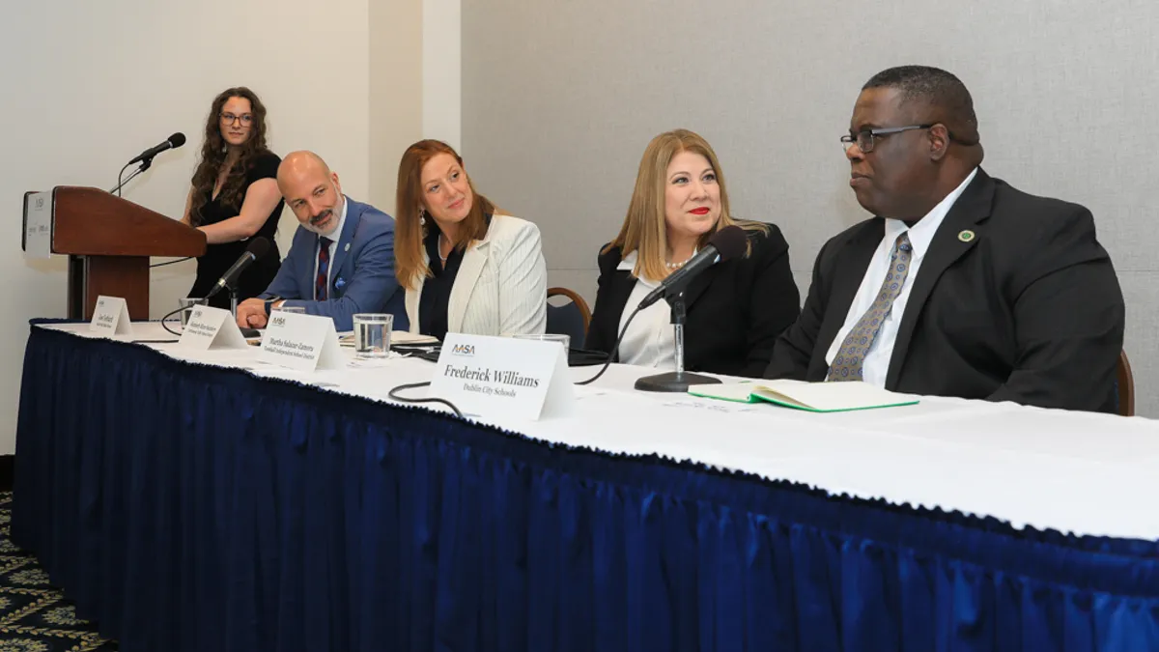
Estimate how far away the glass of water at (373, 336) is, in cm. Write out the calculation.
Opposite edges: (373, 313), (373, 358)
Actual size across the line of sight ≈ 8.9 cm
Size in the image = 358 - 313 = 45 px
Focal length ≈ 1020 px
Distance = focal length · actual size / size in the image = 1020 · 8.9 / 45 = 201.7 cm
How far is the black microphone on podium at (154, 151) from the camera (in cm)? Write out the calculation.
Opposite edges: (129, 165), (181, 132)
Actual size across the line of sight ≈ 24.3 cm
Size in the image = √((181 - 129)² + (165 - 132)²) = 62 px
Distance = focal length · actual size / size in the image = 1020 · 24.3 / 62 = 399.8 cm
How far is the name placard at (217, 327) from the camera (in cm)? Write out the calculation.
Opposite edges: (180, 335), (247, 345)
Actual size across the line of sight ≈ 14.9 cm
Size in the image = √((247 - 180)² + (345 - 335)²) = 68 px
Distance = focal length · actual size / size in the image = 1020 · 14.9 / 68 = 223.5 cm
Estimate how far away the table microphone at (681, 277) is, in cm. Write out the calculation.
Opposite edges: (638, 305), (747, 237)
Actual size across the line of sight ≈ 18.7 cm
Size in the image = √((747 - 638)² + (305 - 237)²) = 128 px
Distance = focal length · actual size / size in the image = 1020 · 18.7 / 128 = 149.0 cm
